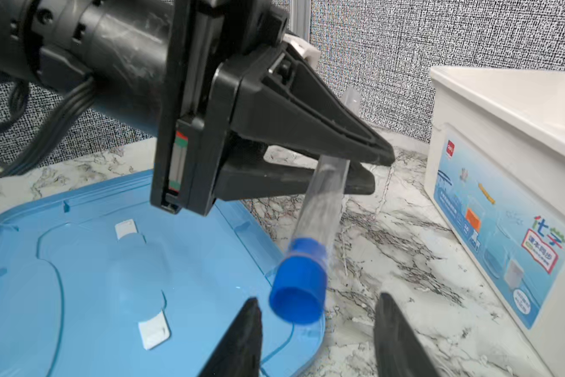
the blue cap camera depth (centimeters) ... 7.8
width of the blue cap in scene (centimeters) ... 1.5
